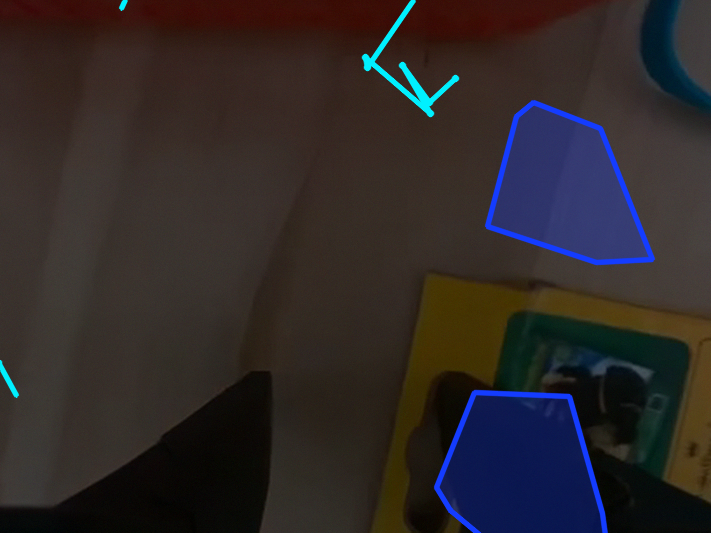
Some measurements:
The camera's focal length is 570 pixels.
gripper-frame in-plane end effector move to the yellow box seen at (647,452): right by 0.051 m and down by 0.004 m
